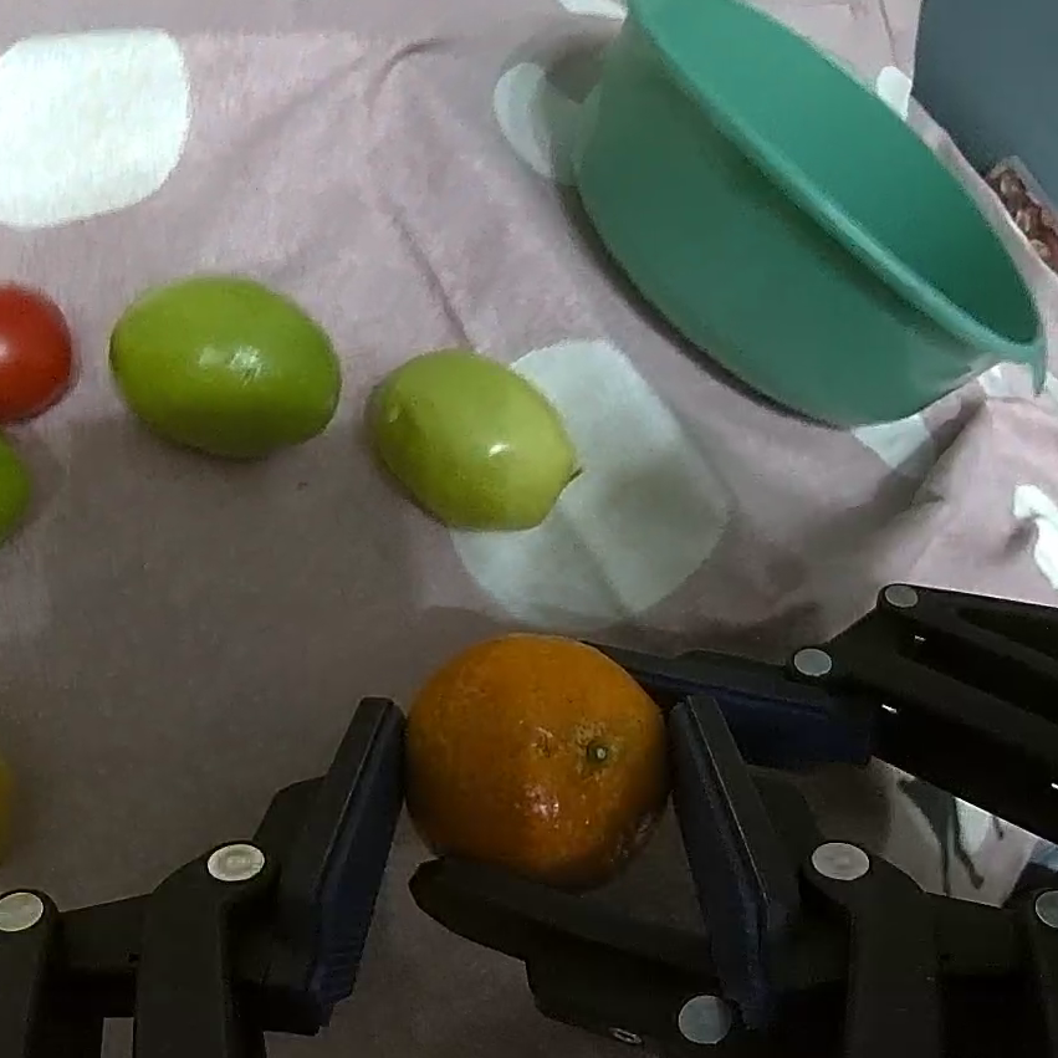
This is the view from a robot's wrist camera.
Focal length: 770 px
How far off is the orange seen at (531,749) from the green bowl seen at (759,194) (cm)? 15.5 cm
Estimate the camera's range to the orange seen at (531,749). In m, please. 0.101 m
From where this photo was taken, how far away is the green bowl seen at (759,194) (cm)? 18.4 cm
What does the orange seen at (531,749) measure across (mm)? 40 mm
